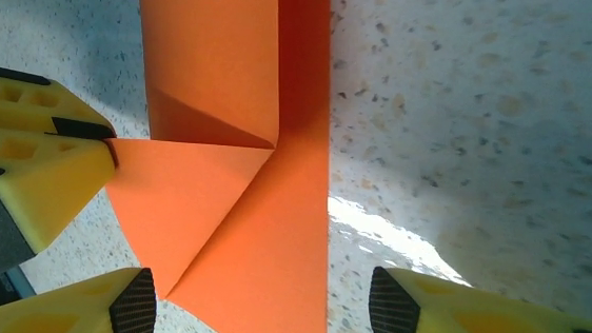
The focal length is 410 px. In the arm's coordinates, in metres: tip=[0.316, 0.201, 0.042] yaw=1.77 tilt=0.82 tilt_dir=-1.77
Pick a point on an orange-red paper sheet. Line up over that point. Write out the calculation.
Orange-red paper sheet: at (218, 198)
Spot straight below the gripper: (350, 239)
Error right in the picture ≈ -0.042 m
Error up in the picture ≈ 0.006 m
Picture right, in the arm's axes = (cos(yaw), sin(yaw)) = (cos(1.77), sin(1.77)) = (-0.198, 0.980)
Picture up, in the arm's axes = (-sin(yaw), cos(yaw)) = (-0.980, -0.198)
Move = error right · picture right + error up · picture up = -0.042 · (-0.198, 0.980) + 0.006 · (-0.980, -0.198) = (0.002, -0.042) m
Target = tip + move = (0.316, 0.201) + (0.002, -0.042) = (0.318, 0.159) m
Length of the move = √(0.002² + (-0.042)²) = 0.042 m
Lined up already (within 0.02 m)? 0.042 ≥ 0.02, so no
